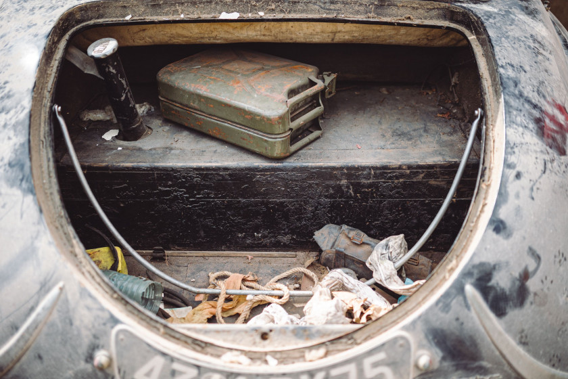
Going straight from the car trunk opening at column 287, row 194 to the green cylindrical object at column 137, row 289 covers forty-one centimetres.
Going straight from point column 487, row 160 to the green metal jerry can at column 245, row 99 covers fifty-five centimetres.
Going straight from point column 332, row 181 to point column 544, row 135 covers forty-eight centimetres.
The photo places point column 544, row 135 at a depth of one hundred seven centimetres.
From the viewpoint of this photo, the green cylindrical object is one hundred twenty-two centimetres away.
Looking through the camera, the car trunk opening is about one hundred thirty-nine centimetres away.
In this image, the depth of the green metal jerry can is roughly one hundred thirty-one centimetres.
